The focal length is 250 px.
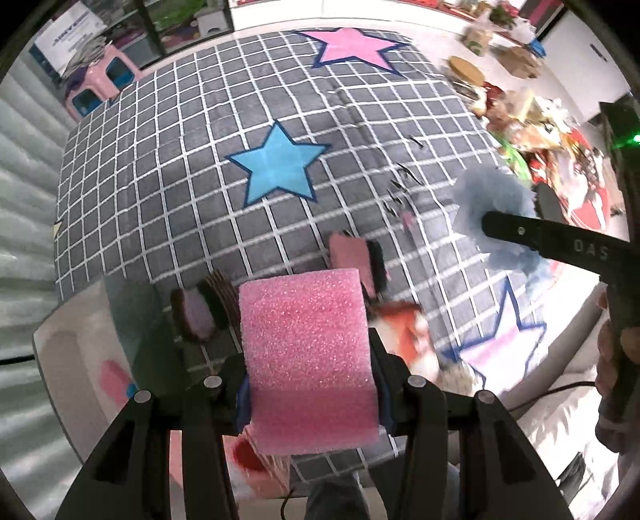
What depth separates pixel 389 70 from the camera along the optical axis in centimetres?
29.6

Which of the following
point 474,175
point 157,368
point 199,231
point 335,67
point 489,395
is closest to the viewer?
point 489,395

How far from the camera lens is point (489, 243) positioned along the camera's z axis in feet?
0.458

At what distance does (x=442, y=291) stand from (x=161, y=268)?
0.331m

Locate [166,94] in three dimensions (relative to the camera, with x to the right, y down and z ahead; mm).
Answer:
(-246, -298, 271)

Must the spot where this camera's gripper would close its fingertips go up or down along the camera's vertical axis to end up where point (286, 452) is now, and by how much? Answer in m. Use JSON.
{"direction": "down", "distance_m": 0.031}

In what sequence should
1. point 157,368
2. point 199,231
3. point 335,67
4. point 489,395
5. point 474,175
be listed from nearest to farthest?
point 489,395
point 474,175
point 157,368
point 199,231
point 335,67

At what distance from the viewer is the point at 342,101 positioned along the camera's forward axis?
282 mm

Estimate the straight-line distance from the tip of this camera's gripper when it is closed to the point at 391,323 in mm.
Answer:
90

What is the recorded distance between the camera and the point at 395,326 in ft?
0.630

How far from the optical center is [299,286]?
8.7cm

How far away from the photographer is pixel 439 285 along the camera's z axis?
0.863 ft

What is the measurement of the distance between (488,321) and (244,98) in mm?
455

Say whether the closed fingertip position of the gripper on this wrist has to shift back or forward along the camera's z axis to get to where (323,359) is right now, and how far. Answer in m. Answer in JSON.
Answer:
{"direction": "back", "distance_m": 0.051}

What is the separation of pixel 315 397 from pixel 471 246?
0.292 m

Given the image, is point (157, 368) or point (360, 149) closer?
point (157, 368)

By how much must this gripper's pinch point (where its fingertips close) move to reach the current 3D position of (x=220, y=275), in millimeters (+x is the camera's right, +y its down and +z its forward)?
(-88, -32, 88)

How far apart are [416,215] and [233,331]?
0.246m

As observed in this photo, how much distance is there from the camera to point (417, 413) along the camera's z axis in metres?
0.061

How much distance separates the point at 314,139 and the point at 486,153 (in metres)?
0.278

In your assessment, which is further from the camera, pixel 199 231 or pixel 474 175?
pixel 199 231

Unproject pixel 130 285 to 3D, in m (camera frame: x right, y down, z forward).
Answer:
(-0.174, 0.012, 0.184)

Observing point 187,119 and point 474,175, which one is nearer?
point 474,175

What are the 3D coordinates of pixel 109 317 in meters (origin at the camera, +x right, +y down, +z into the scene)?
(-0.267, 0.058, 0.233)

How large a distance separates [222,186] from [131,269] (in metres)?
0.156

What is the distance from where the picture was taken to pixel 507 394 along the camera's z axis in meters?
0.246

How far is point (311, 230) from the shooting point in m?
0.262
